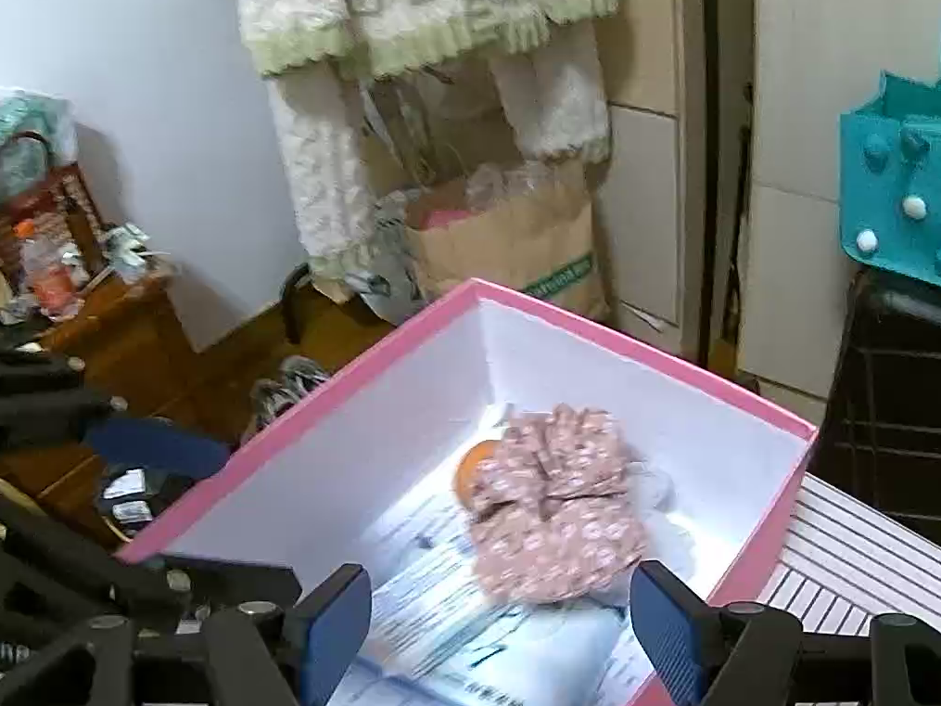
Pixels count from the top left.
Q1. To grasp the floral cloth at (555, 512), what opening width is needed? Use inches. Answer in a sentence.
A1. The real width of the floral cloth at (555, 512) is roughly 3.1 in.

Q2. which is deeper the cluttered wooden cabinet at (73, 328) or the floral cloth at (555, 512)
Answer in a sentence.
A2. For the cluttered wooden cabinet at (73, 328) versus the floral cloth at (555, 512), the deeper object is the cluttered wooden cabinet.

